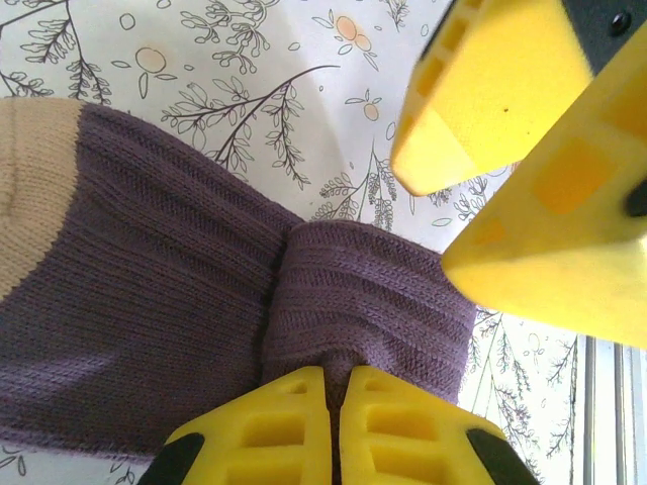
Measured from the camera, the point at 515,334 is 18.6 cm away.
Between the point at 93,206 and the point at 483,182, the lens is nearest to the point at 93,206.
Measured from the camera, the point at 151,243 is 10.0 cm away.
